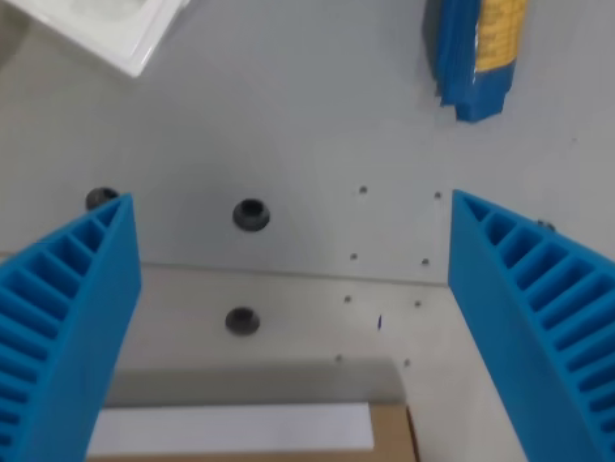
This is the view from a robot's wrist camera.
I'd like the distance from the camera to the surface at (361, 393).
Roughly 43.2 cm.
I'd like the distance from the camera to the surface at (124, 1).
Roughly 29.5 cm.
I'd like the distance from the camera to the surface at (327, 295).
Roughly 40.3 cm.
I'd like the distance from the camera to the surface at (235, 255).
Roughly 39.2 cm.
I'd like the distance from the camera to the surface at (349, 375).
Roughly 42.6 cm.
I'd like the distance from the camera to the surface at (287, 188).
Roughly 37.6 cm.
